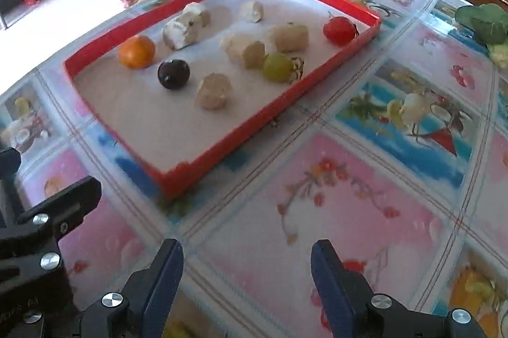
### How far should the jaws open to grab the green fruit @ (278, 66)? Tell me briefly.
Something like 0.026m.

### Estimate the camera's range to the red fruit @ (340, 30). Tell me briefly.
0.255m, roughly.

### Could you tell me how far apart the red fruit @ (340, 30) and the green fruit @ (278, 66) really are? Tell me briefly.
Somewhere around 0.092m.

